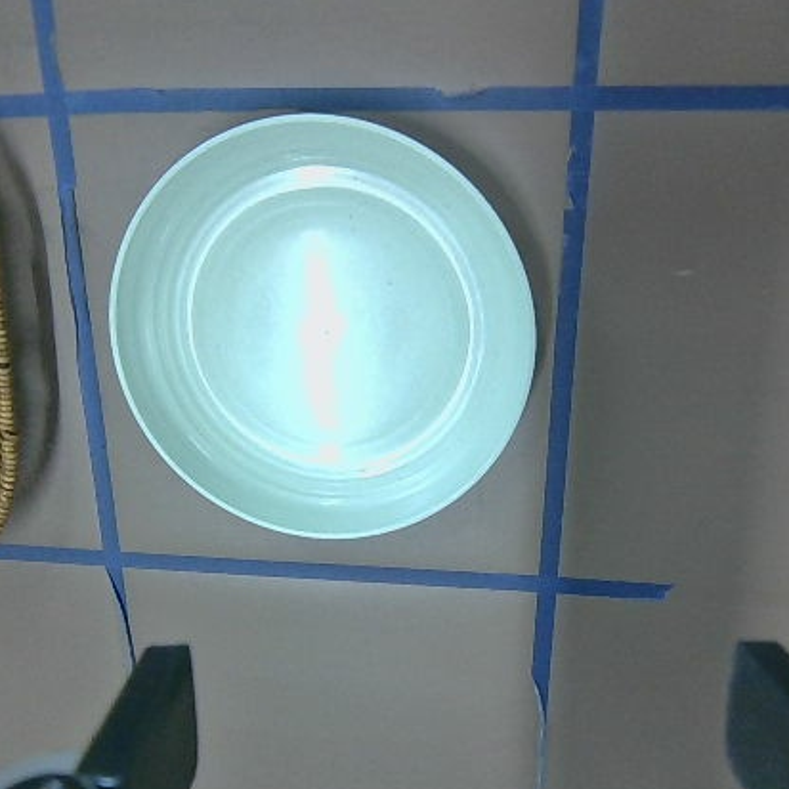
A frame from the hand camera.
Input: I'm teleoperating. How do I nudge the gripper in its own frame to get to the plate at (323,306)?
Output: 2.0 inches left / 2.0 inches up / 10.8 inches forward
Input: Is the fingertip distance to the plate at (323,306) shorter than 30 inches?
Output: yes
